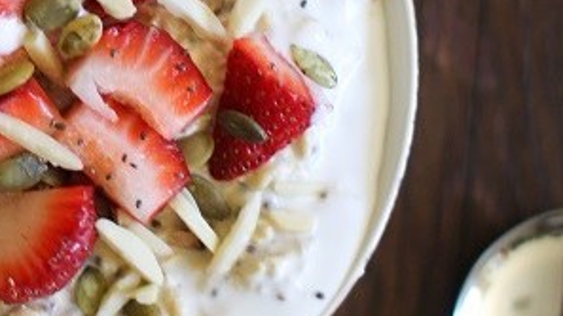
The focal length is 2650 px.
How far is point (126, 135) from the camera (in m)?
0.50
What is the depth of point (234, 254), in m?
0.52
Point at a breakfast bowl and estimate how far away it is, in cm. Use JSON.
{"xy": [40, 89], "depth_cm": 51.0}
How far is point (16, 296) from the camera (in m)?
0.51
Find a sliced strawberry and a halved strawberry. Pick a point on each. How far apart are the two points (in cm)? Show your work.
Sliced strawberry: at (143, 76), depth ≈ 50.4 cm
Halved strawberry: at (258, 108), depth ≈ 50.7 cm
Difference across the image ≈ 2.3 cm
Depth difference = 50.7 - 50.4 = 0.3 cm
Distance = √(difference across the image² + depth difference²) = √(2.3² + 0.3²) = 2.3 cm
